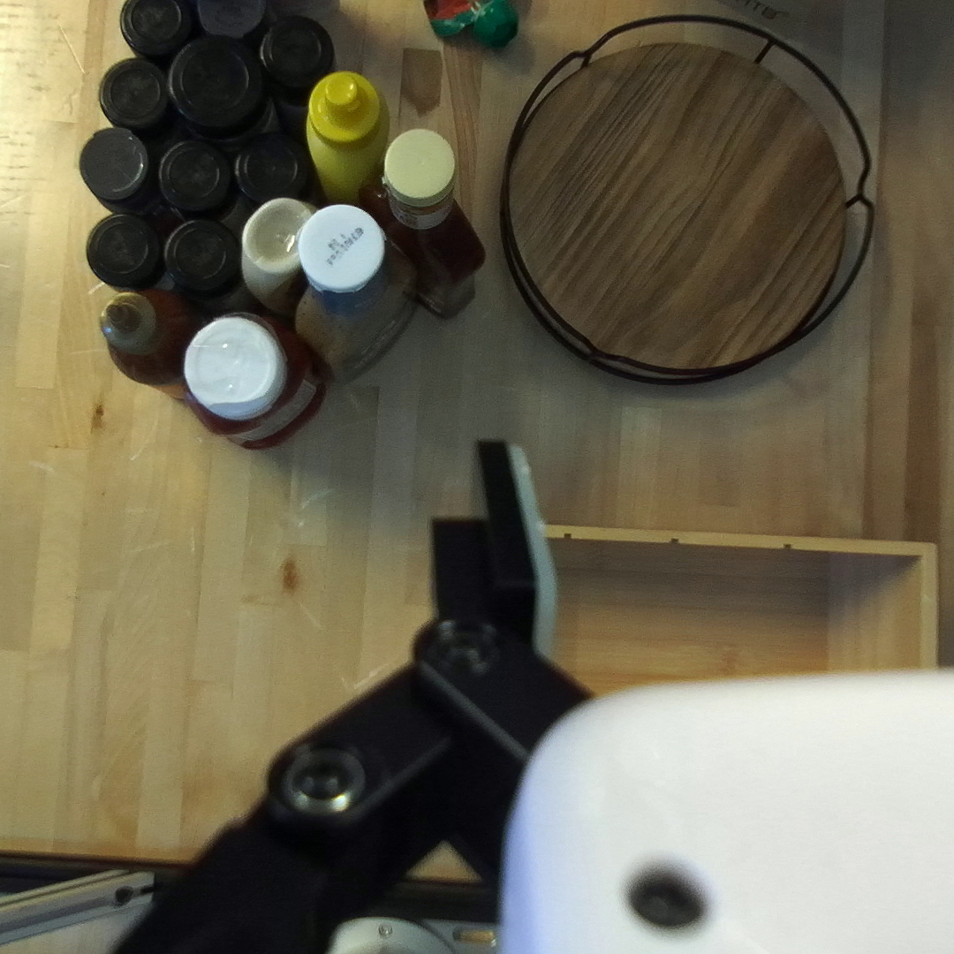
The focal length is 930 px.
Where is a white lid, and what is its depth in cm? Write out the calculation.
Position in the image: (233, 362)
Edges: (198, 331), (272, 404)
Size in the image = sqrt((272 - 198)**2 + (404 - 331)**2) = 104 px
True size ~ 5.5 cm
Distance = focal length * true size / size in the image = 930 * 5.5 / 104 = 49.2 cm
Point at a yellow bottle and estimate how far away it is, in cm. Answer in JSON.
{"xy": [345, 104], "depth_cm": 50.0}
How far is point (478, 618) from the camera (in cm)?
12.2
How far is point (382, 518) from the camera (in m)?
0.640
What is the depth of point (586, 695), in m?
0.105
